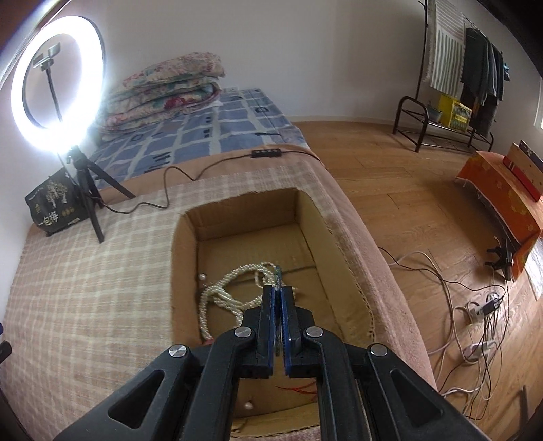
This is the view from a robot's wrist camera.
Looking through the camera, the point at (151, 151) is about 593 millimetres away.
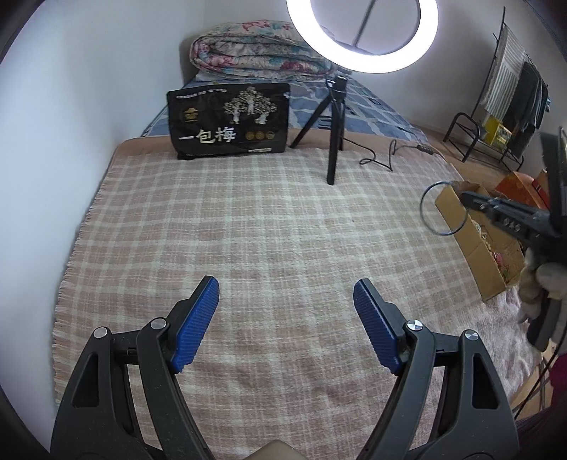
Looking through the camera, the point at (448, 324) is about 234 millimetres away.
